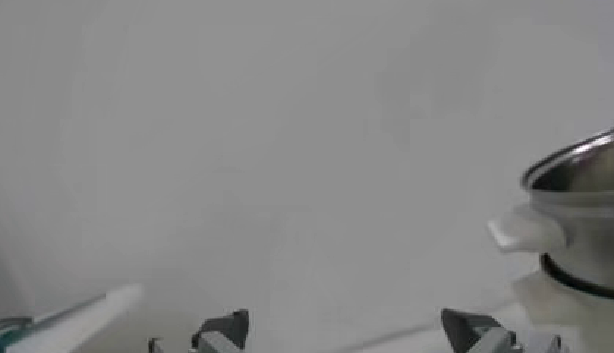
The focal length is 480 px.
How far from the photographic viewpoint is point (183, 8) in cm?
71.5

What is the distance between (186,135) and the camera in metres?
0.732

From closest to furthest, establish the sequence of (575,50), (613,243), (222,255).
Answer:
1. (613,243)
2. (575,50)
3. (222,255)

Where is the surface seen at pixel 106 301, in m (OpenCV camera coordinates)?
(-0.267, 0.166, 0.637)

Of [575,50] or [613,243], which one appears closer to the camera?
[613,243]

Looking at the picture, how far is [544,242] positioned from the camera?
0.343m

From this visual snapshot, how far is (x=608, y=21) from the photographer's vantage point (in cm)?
63.0

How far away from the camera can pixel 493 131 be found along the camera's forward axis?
2.175ft

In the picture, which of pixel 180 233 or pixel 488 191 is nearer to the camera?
pixel 488 191

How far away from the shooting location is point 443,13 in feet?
2.168

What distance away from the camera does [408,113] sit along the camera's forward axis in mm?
679

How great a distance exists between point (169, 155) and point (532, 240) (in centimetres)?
54.8

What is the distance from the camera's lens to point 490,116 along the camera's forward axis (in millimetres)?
662

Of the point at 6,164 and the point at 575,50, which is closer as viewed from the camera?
the point at 575,50

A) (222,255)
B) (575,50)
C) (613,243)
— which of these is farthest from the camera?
(222,255)

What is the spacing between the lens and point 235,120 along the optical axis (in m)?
0.718

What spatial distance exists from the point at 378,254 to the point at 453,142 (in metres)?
0.192

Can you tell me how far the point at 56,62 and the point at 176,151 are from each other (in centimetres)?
23.2

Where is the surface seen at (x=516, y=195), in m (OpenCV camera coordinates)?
(0.294, 0.027, 0.666)

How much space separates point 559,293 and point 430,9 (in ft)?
1.448

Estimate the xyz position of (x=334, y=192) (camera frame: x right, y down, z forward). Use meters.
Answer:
(0.041, 0.024, 0.705)

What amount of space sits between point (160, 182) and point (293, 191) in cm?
20.8

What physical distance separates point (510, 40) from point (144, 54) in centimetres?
52.2
